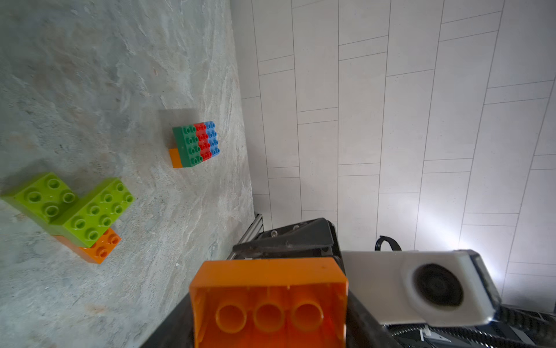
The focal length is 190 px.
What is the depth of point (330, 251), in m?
0.16
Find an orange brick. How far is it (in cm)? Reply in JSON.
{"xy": [268, 301], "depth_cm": 7.2}
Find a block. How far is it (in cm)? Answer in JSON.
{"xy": [194, 146], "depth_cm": 33.5}
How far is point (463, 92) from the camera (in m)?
0.49
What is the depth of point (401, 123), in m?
0.54
